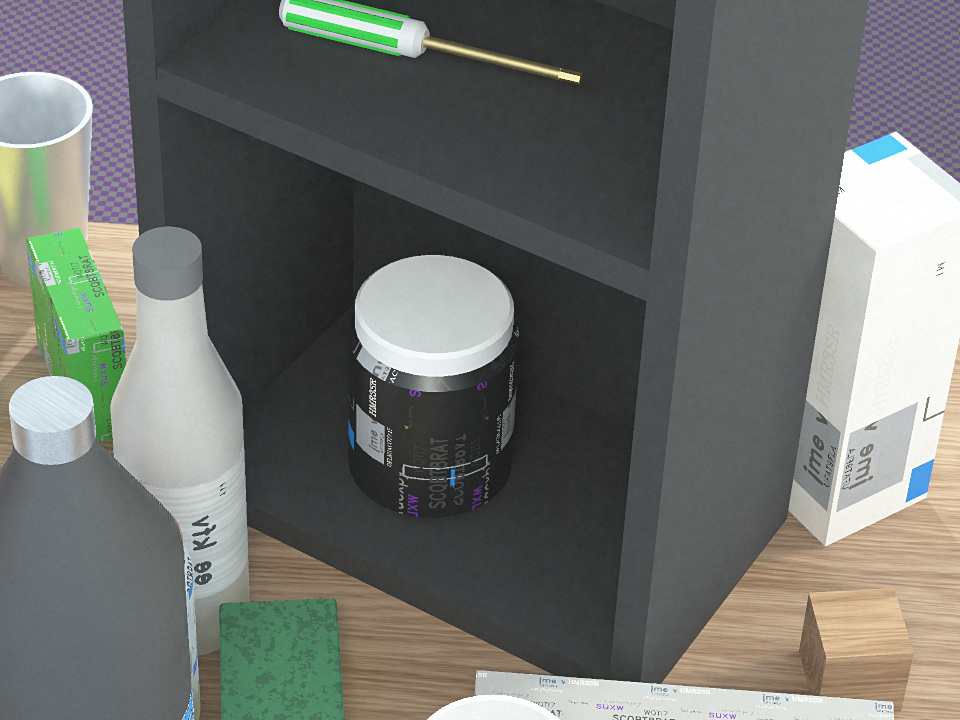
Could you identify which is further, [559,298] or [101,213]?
[101,213]

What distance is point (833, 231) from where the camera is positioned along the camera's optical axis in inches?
48.32

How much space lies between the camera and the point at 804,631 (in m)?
1.266

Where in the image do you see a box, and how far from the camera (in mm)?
[76,319], 1333 mm

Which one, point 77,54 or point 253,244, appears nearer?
point 253,244

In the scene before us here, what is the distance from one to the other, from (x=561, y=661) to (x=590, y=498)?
10.8cm

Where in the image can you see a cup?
(41, 170)

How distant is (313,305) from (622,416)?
6.91 inches

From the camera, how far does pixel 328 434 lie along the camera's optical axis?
4.464 feet

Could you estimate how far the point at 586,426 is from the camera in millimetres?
1372

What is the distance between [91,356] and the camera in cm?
133.2

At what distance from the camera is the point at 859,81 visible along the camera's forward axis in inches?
117.21

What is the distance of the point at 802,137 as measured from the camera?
112.8 cm

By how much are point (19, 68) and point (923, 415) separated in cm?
182.6

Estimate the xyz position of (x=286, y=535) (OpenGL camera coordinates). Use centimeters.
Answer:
(-9.8, -8.8, -131.9)

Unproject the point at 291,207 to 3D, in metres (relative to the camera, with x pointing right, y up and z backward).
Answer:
(-0.096, 0.078, -1.332)

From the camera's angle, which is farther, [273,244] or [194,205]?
[273,244]

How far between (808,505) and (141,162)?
15.12 inches

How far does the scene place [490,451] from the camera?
4.251 ft
